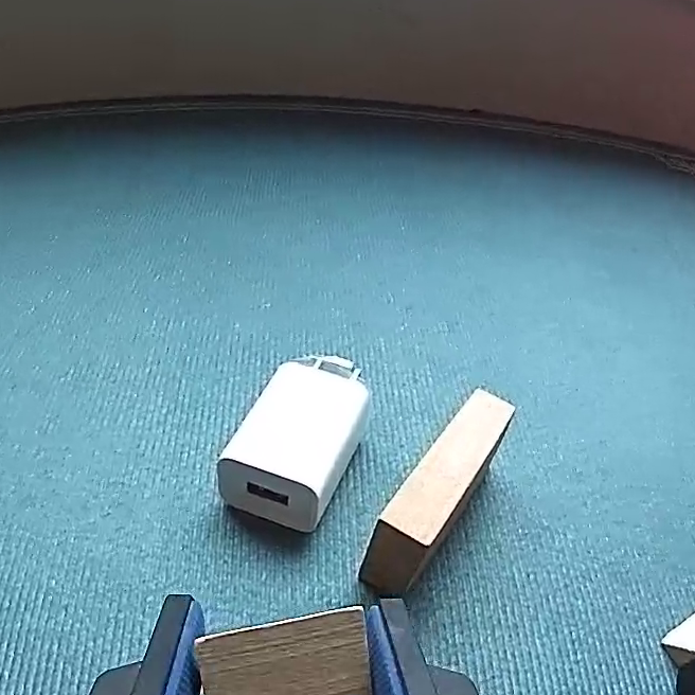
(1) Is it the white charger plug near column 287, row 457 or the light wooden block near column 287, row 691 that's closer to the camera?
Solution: the light wooden block
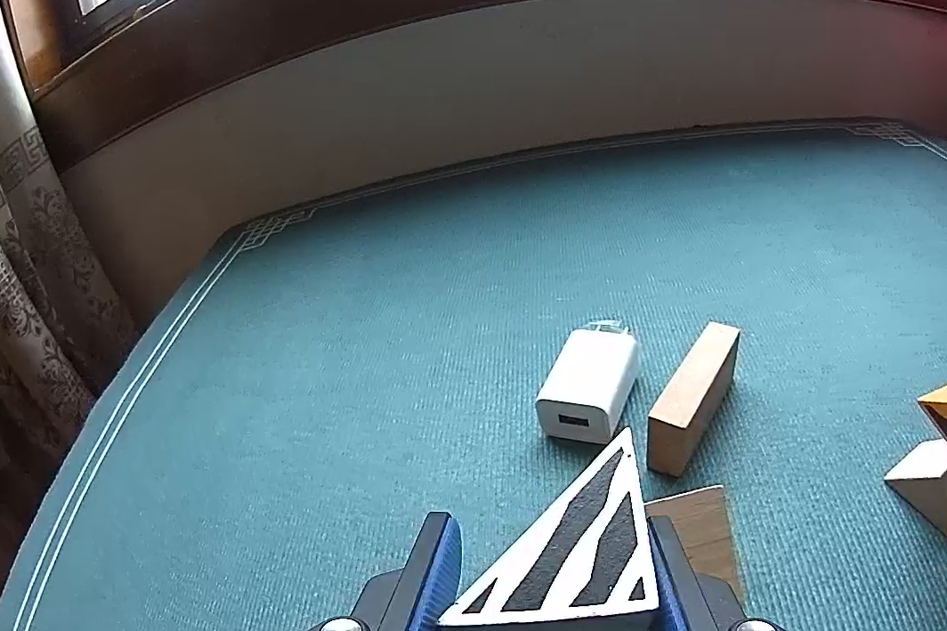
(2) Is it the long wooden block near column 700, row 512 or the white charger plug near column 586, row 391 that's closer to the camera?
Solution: the long wooden block
